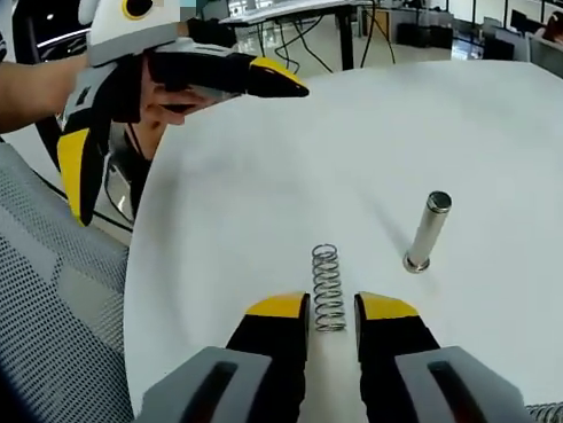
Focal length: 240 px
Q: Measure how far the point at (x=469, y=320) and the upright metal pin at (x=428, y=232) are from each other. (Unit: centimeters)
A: 5.8 centimeters
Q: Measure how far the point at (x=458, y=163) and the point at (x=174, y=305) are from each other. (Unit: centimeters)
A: 25.9 centimeters
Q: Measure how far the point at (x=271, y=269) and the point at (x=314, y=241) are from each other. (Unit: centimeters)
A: 3.4 centimeters
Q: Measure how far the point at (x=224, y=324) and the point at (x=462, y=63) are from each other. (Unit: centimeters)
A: 76.7 centimeters
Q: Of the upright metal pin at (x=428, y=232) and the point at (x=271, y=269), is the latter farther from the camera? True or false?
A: True
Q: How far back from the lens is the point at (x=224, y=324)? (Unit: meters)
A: 0.125 meters
